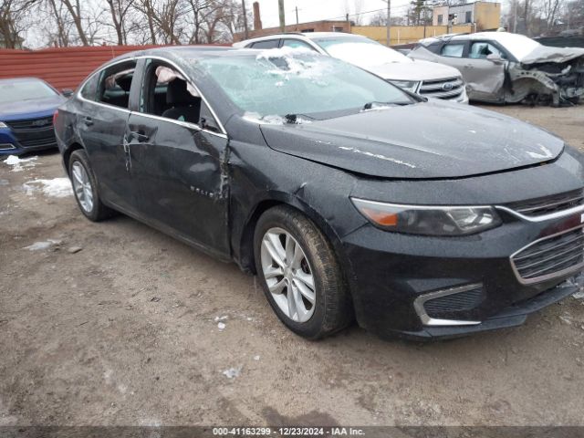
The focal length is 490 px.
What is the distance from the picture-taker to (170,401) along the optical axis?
2.37 metres

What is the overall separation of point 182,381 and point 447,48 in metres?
11.4

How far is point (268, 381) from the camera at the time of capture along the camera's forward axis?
8.09 ft

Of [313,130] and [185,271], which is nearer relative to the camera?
[313,130]

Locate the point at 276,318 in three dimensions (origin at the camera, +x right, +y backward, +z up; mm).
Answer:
(-94, -3021, -615)

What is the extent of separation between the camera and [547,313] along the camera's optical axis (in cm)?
288

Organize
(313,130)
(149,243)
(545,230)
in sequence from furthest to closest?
(149,243) → (313,130) → (545,230)

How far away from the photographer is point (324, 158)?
246 centimetres

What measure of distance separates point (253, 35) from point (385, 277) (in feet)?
137

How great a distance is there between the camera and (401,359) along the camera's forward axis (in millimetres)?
2576

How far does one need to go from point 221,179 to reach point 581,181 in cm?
194

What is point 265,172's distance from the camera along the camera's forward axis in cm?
265

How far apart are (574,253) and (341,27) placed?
152 ft

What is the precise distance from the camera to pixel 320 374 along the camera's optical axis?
8.16ft

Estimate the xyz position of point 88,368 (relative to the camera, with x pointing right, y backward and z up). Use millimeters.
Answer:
(-1108, -2654, -815)

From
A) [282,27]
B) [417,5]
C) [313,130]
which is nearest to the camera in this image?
[313,130]

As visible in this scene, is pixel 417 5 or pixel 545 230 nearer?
pixel 545 230

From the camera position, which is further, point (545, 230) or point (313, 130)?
point (313, 130)

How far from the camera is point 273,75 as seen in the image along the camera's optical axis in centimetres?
344

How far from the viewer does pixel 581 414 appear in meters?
2.13

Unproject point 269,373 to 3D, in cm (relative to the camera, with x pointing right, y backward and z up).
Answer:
(-12, -253, -80)

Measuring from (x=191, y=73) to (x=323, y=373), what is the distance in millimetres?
2132

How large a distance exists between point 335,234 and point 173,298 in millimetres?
1522
